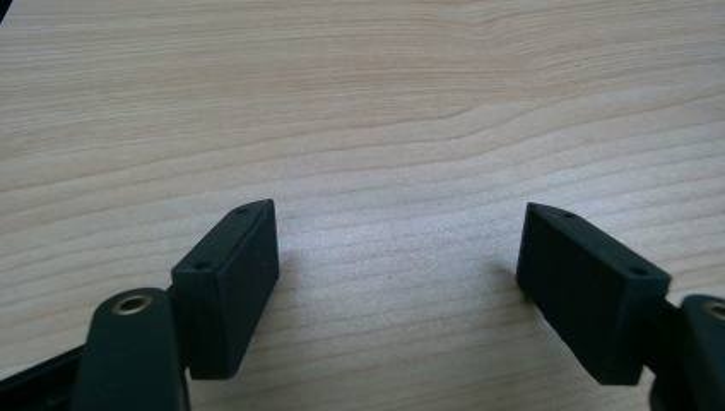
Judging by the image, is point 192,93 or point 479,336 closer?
point 479,336

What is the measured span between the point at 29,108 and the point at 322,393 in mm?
148

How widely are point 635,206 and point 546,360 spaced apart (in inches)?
2.40

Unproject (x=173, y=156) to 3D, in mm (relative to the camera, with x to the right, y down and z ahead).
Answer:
(-65, -17, 128)

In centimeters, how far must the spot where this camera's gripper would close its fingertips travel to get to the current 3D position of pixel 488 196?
3.4

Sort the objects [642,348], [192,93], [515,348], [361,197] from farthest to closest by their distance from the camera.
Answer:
1. [192,93]
2. [361,197]
3. [515,348]
4. [642,348]

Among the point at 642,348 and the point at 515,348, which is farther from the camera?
the point at 515,348

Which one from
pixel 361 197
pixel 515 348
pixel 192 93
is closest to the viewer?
pixel 515 348

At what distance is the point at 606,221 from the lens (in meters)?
0.116

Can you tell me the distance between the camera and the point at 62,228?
115mm

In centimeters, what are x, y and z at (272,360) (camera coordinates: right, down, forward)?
(-2.4, 4.0, 9.7)

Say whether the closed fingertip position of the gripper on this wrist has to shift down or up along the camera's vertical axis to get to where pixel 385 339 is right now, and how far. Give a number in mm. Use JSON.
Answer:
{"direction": "down", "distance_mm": 28}

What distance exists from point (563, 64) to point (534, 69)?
0.51 inches

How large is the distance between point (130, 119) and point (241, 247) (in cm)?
9.8

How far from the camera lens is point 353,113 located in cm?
13.7

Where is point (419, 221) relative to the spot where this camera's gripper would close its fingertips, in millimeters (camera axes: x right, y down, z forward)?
(8, -2, 3)

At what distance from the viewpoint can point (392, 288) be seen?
10.6cm

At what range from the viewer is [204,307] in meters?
0.064

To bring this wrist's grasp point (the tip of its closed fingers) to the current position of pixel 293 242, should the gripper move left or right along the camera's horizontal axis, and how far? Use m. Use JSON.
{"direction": "left", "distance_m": 0.031}

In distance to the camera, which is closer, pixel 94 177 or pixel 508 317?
pixel 508 317

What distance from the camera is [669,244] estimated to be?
113 mm

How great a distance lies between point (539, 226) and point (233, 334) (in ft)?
0.225

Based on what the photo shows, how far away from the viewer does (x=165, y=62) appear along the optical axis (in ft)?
0.491

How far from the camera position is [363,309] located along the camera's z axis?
0.340ft

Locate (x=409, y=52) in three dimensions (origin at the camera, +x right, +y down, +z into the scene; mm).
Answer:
(19, -64, 153)

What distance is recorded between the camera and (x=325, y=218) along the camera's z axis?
0.384 feet
